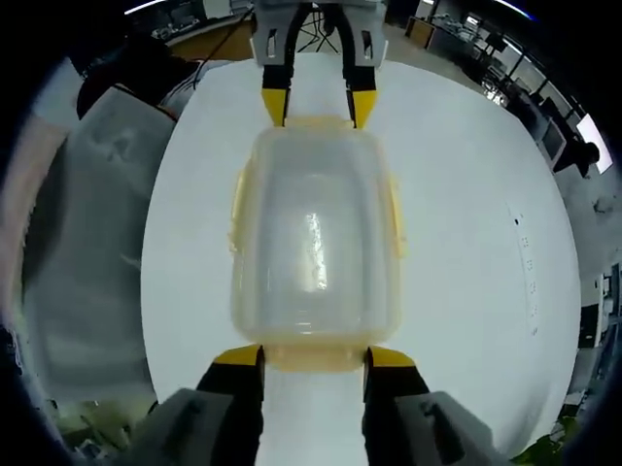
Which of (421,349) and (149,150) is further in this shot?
(149,150)

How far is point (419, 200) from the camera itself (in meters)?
0.222

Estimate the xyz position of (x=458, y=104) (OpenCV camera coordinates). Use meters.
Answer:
(0.356, -0.356, 0.307)

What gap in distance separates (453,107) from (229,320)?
1.899 feet

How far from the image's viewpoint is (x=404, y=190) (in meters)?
0.225

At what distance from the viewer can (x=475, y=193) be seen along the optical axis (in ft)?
0.764

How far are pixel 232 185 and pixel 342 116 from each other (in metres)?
0.189

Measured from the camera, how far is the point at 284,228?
19.7cm

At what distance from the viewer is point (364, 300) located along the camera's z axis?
190 mm

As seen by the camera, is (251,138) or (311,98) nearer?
(251,138)

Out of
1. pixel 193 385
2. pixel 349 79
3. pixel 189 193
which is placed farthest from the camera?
pixel 189 193

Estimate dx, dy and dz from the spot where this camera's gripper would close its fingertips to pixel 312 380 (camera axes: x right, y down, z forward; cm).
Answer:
(-1.1, 7.2, 4.3)

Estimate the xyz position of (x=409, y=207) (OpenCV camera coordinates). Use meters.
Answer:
(0.115, -0.050, 0.219)

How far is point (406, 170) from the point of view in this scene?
0.766 ft

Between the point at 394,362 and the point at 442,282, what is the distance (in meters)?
0.159

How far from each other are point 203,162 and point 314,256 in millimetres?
199

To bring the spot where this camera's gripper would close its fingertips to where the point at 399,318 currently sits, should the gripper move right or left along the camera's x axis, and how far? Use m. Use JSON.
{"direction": "right", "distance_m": 0.078}

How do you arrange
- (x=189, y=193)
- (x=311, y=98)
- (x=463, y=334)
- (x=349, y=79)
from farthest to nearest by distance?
(x=311, y=98) > (x=189, y=193) > (x=463, y=334) > (x=349, y=79)

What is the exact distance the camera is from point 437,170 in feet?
0.780

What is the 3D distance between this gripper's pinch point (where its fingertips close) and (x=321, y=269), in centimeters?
7.0

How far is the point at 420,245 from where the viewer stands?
0.208 metres

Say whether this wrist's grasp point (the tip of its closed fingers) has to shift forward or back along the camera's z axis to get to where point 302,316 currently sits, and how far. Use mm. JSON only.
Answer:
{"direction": "forward", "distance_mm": 57}

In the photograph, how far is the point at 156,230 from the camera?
0.676ft

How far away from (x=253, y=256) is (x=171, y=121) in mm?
322

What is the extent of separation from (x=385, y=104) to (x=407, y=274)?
0.289m

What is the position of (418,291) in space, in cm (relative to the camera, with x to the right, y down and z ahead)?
(11.3, 4.5, 19.5)

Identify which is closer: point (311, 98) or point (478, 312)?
point (478, 312)
